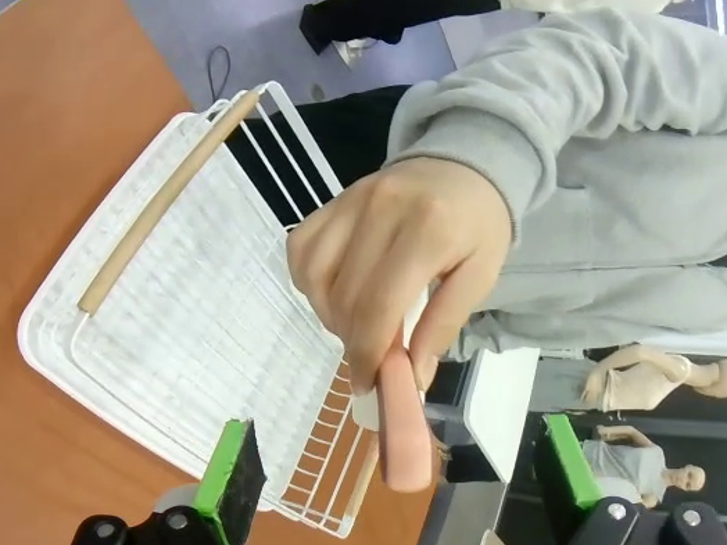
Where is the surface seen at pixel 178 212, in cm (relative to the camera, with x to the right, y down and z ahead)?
(-19.9, -6.5, 51.3)

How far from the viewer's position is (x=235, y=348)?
0.586 meters

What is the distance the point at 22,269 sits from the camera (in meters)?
0.365

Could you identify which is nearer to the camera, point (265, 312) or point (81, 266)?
point (81, 266)

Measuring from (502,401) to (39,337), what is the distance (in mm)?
1244

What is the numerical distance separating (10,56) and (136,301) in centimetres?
27.1

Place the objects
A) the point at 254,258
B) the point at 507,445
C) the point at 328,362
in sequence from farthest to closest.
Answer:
the point at 507,445 > the point at 328,362 > the point at 254,258

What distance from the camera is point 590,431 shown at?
8.537 feet

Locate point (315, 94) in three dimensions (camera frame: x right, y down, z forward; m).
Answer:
(-0.205, -0.741, 2.010)

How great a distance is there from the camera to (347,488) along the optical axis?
0.793 metres

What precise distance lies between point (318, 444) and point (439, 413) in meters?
0.827

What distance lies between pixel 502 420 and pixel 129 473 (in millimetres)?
1144

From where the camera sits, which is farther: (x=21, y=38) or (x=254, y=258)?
(x=254, y=258)

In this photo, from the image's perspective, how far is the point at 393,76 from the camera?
257.4 cm

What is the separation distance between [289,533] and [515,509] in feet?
14.548

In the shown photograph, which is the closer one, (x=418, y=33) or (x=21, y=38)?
(x=21, y=38)

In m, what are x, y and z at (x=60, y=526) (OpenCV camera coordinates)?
(-0.292, 0.236, 0.373)

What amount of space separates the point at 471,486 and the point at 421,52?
10.624 ft

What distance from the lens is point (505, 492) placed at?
448.0 centimetres

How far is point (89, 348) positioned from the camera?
1.383ft

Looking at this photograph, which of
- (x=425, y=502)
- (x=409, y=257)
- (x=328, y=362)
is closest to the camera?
(x=409, y=257)

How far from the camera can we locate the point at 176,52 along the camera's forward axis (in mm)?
1414

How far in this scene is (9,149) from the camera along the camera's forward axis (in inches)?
13.66
